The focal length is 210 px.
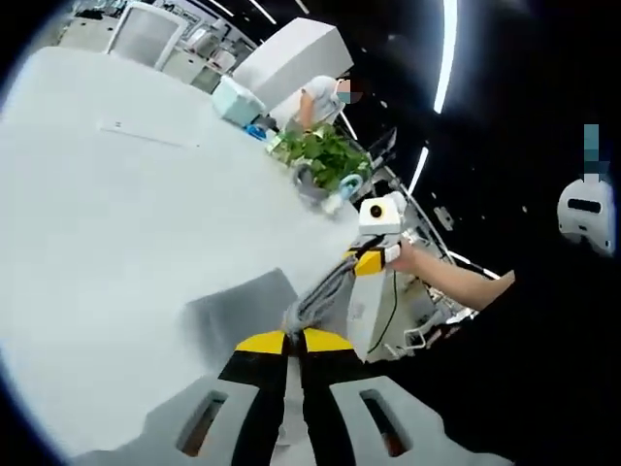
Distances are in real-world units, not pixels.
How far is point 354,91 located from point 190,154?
1500 mm

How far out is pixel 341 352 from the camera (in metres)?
0.08

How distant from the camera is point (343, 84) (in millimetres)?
1265

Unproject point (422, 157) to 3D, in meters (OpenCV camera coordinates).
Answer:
(2.637, -1.707, 3.691)

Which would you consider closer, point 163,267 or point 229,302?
point 163,267

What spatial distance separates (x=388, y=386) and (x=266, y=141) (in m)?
0.96

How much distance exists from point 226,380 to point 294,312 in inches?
2.77

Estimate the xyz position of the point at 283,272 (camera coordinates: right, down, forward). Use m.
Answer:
(-0.031, 0.063, 0.353)

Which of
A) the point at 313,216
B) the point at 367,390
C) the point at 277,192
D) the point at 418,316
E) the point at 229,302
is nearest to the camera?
the point at 367,390

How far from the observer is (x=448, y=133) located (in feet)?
7.83

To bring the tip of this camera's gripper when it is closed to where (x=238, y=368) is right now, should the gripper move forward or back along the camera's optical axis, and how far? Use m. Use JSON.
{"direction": "back", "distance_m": 0.056}

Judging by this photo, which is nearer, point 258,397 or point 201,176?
point 258,397

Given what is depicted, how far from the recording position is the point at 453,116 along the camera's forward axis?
198.1 cm

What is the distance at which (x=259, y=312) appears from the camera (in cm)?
24.9

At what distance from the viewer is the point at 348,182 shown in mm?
809

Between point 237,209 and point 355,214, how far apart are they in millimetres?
1341

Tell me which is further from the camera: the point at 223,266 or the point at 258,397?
the point at 223,266

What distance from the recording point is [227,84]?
2.067ft

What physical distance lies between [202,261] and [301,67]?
3.53 meters

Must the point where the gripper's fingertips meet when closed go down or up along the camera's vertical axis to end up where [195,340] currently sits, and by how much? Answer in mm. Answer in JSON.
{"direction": "down", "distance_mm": 48}

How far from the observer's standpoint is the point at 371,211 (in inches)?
13.43

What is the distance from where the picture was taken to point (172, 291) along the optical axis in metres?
0.17

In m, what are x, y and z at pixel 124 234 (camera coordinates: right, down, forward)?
(-0.187, -0.002, 0.158)

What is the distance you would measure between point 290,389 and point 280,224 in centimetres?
34.3

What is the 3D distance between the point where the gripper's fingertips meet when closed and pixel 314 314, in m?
0.01

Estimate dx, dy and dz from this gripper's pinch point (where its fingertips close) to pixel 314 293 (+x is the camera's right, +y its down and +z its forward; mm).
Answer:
(12, -9, 19)

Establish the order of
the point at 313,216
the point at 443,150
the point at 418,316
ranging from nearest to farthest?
the point at 313,216, the point at 443,150, the point at 418,316
